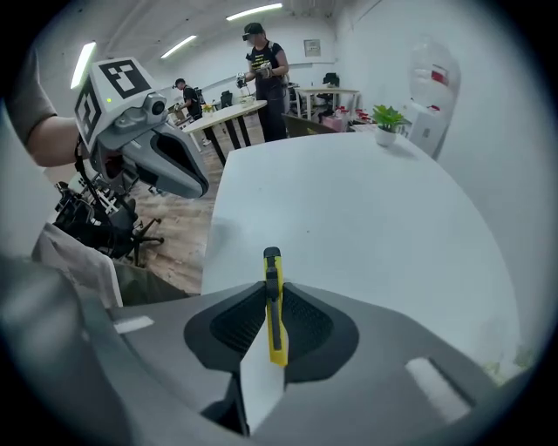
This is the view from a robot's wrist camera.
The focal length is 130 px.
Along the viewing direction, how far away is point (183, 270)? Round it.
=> Roughly 104 cm.
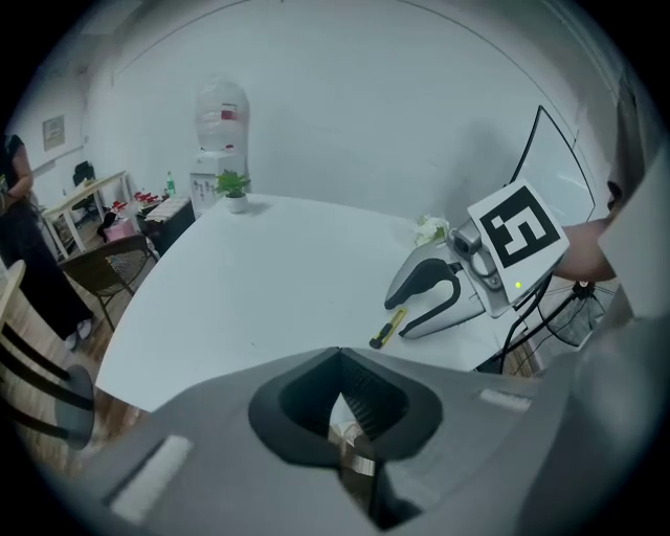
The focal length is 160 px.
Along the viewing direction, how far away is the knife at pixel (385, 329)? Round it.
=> Roughly 20 cm.
